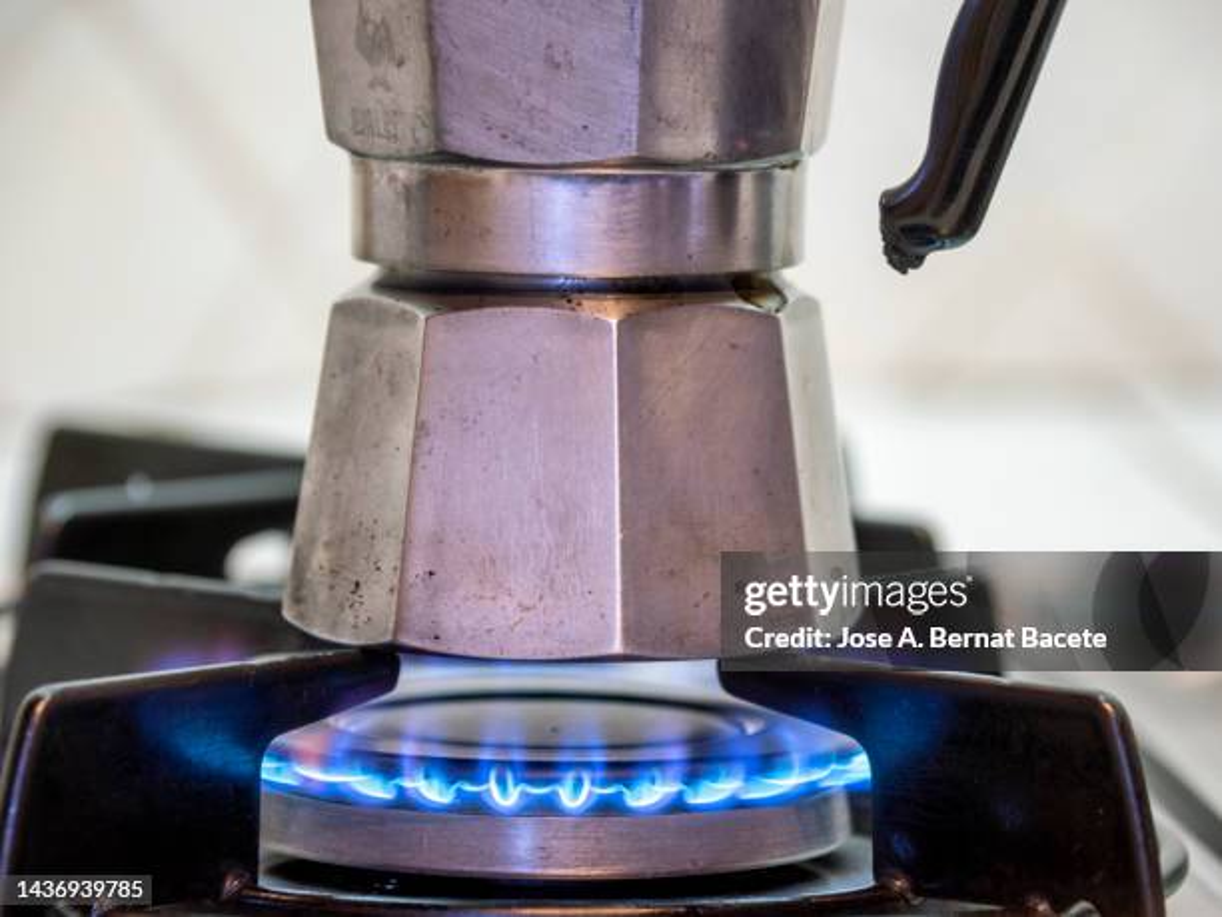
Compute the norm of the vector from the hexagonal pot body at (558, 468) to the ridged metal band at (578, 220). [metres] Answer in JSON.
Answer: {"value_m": 0.039}
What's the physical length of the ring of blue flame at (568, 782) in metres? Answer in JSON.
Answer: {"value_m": 0.094}
